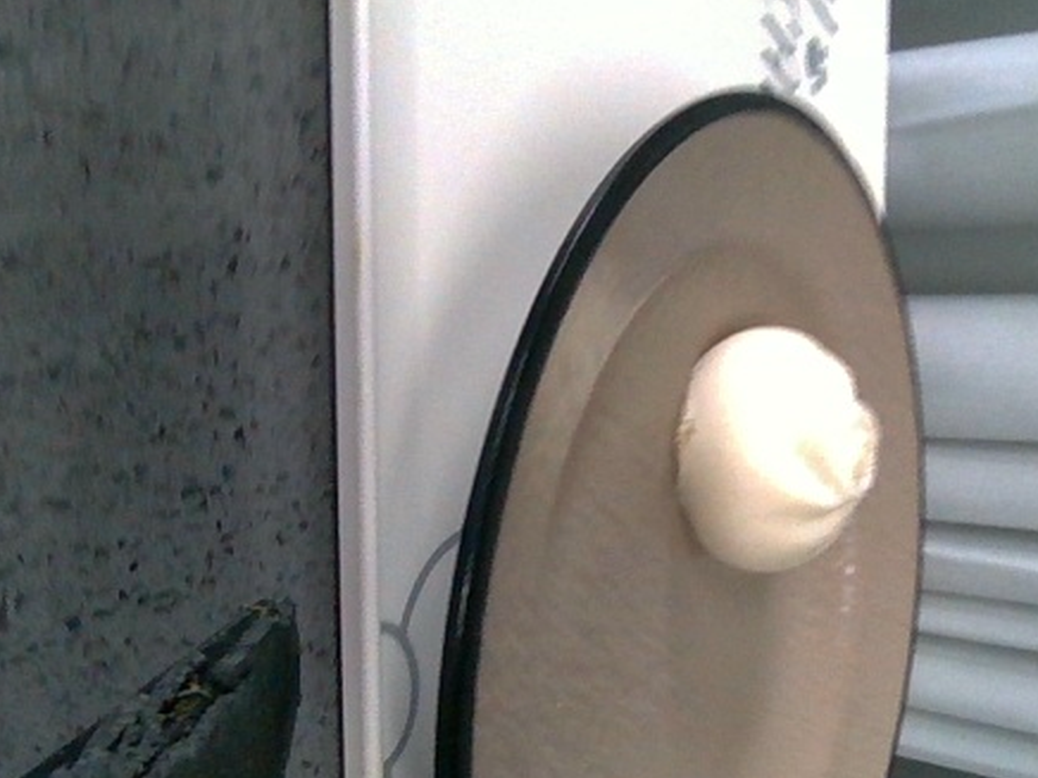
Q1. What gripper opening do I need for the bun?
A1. 1.9 in

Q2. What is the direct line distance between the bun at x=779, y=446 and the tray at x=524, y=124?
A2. 3.6 in

